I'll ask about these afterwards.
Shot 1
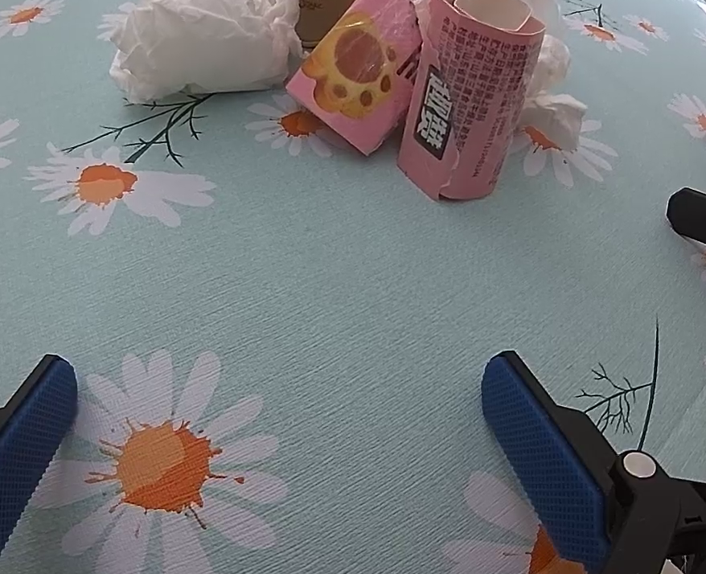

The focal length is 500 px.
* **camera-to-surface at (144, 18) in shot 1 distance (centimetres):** 13.5
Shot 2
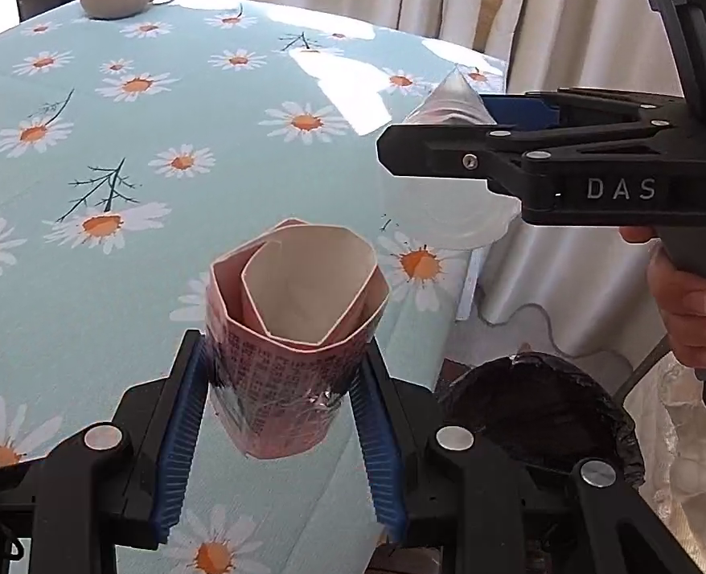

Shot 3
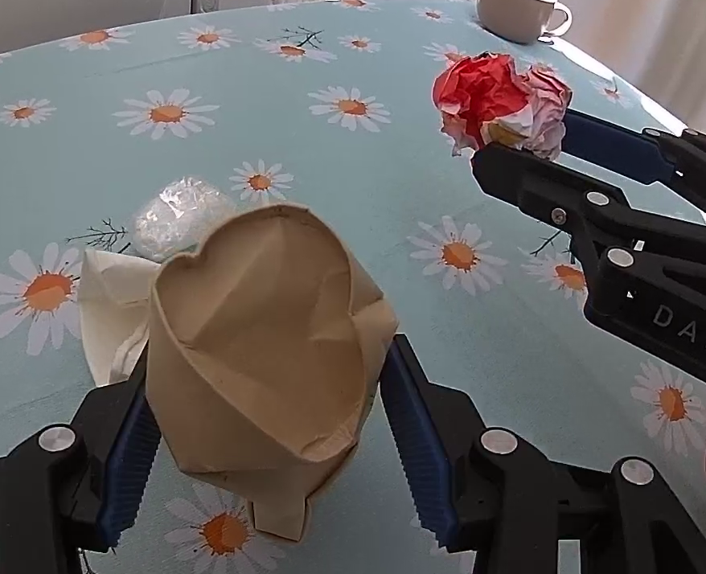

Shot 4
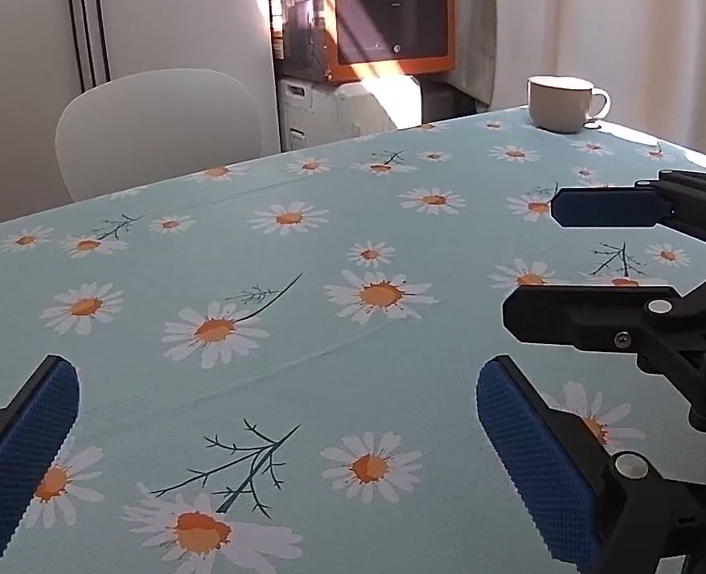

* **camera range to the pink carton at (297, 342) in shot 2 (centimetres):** 9.1
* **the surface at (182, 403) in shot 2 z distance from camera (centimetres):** 8.9
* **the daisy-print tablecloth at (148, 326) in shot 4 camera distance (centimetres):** 28.6
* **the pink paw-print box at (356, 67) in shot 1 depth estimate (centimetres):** 14.9
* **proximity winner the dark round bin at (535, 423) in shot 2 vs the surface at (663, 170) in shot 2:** surface at (663, 170) in shot 2
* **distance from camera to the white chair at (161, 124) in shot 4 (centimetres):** 83.2
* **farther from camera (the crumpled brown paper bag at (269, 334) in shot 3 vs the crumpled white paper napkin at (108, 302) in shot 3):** crumpled white paper napkin
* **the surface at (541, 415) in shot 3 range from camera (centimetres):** 21.4
